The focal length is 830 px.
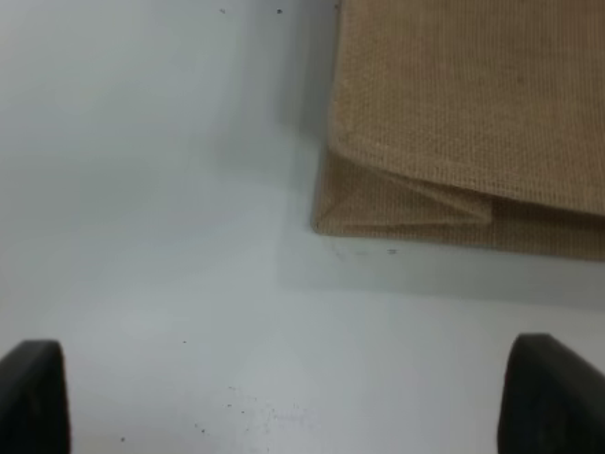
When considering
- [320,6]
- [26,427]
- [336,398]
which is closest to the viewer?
[26,427]

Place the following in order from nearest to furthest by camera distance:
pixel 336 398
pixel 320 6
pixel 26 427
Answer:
1. pixel 26 427
2. pixel 336 398
3. pixel 320 6

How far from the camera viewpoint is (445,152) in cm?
35.1

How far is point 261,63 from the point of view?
0.443 m

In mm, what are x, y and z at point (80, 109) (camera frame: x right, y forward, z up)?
(-114, 421, 60)

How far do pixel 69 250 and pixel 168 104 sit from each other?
0.095 meters

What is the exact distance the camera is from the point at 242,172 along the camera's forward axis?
1.339ft

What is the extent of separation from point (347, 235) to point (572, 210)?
3.89 inches

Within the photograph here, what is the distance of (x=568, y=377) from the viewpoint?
0.107m

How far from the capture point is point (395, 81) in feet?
1.201

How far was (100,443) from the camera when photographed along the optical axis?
0.339m

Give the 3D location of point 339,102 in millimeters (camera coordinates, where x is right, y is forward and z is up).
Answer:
(16, 348, 52)

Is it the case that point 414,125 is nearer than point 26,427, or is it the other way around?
point 26,427

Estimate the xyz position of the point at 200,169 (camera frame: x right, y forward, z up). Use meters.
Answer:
(-0.050, 0.407, 0.028)

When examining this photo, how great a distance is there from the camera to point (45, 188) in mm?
396

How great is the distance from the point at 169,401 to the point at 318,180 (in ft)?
0.424

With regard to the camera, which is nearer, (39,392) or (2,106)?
(39,392)

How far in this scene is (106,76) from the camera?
1.418 ft

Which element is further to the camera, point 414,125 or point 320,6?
point 320,6

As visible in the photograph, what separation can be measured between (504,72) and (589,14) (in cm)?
6.1

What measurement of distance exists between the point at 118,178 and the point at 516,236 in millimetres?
190

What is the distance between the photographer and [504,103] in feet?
1.228
